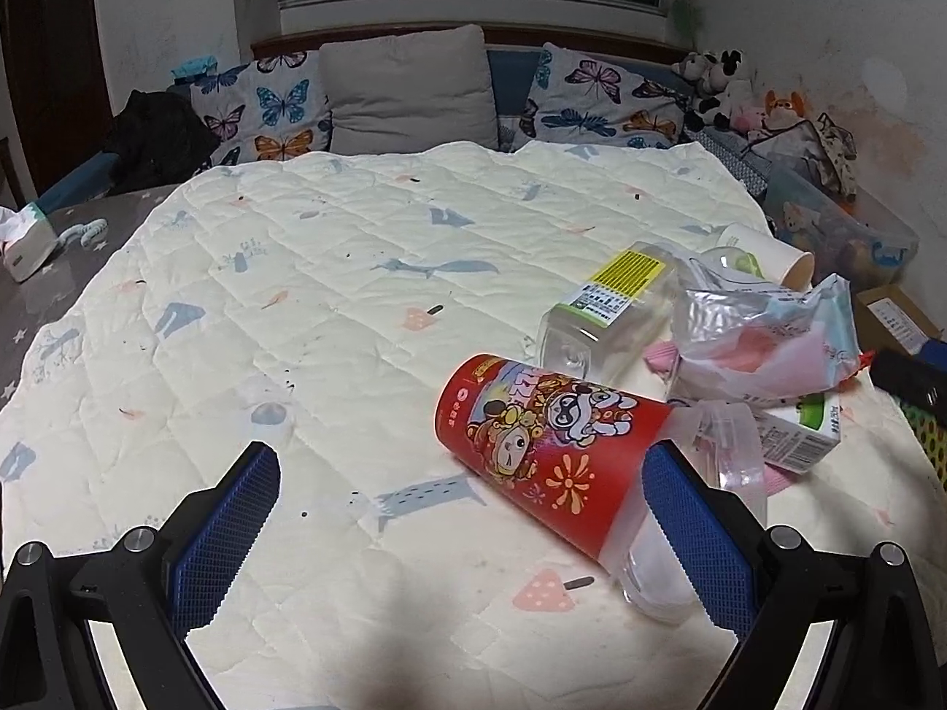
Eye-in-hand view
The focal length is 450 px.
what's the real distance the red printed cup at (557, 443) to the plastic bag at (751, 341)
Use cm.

10.0

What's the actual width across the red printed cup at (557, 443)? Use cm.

6.1

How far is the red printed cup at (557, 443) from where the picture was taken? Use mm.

174

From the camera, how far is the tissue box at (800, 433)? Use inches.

7.0

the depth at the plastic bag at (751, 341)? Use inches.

6.7

